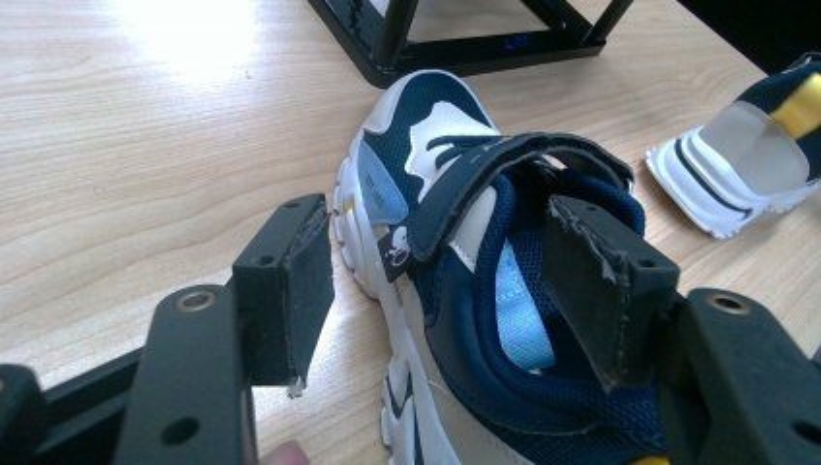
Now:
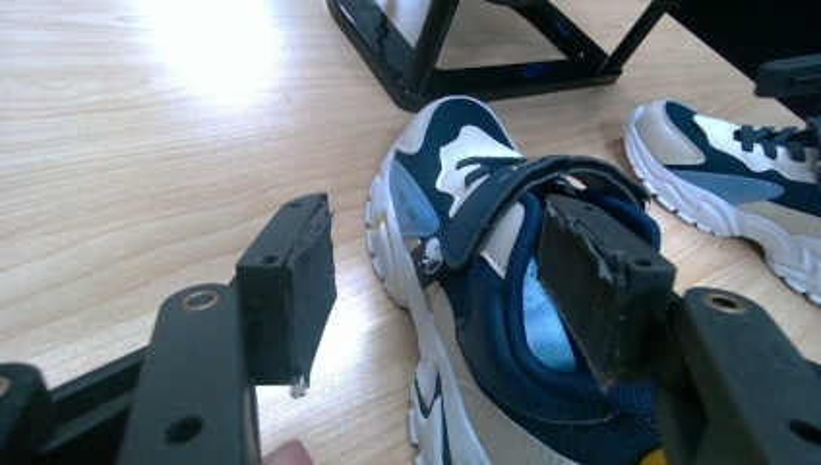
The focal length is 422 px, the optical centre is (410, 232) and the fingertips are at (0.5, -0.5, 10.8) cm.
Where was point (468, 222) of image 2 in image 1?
[436, 209]
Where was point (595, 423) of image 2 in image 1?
[572, 435]
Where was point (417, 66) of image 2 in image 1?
[388, 39]
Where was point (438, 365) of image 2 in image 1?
[409, 363]
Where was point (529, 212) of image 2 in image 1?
[501, 197]
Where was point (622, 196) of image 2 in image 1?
[604, 176]
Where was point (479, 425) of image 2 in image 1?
[451, 430]
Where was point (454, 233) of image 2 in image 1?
[421, 221]
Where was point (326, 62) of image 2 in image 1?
[290, 36]
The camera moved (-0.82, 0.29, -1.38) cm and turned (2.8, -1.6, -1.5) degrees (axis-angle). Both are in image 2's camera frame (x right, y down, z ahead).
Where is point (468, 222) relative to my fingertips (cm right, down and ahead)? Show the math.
Same point in image 1: (436, 209)
Lens distortion: small
Without the rotation = (436, 209) rotated by (-2.8, 1.6, 1.5) degrees = (448, 230)
Disparity in x = 448 - 468 = -20 px
Pixels from centre = 448 - 410 = 38 px
Depth = (focal length · move right - pixels from centre · move ahead) / disparity = (422 · (-0.82) - 38 · (-1.38)) / (-20) = (-346.04 - (-52.44)) / (-20) = -293.6 / (-20) = 14.7 cm
Right of the camera = (x - centre x) · depth / focal length = (468 - 410) · 14.7 / 422 = 2.0 cm
Down from the camera = (y - centre y) · depth / focal length = (222 - 232) · 14.7 / 422 = -0.3 cm
Offset = (right, down, depth) - fingertips = (2.0, -0.3, 14.7) - (0.5, -0.5, 10.8) = (1.5, 0.2, 3.9) cm
Between the fingers? no
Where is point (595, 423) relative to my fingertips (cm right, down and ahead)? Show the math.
Same point in image 1: (572, 435)
Lens distortion: small
Without the rotation = (572, 435) rotated by (-2.8, 1.6, 1.5) degrees = (584, 468)
Disparity in y = 468 - 423 = 45 px
Pixels from centre = 468 - 232 = 236 px
Depth = (focal length · move down - pixels from centre · move ahead) / disparity = (422 · 0.29 - 236 · (-1.38)) / 45 = (122.38 - (-325.68)) / 45 = 448.06 / 45 = 10.0 cm
Right of the camera = (x - centre x) · depth / focal length = (595 - 410) · 10.0 / 422 = 4.4 cm
Down from the camera = (y - centre y) · depth / focal length = (423 - 232) · 10.0 / 422 = 4.5 cm
Offset = (right, down, depth) - fingertips = (4.4, 4.5, 10.0) - (0.5, -0.5, 10.8) = (3.9, 5.0, -0.8) cm
Between the fingers? no
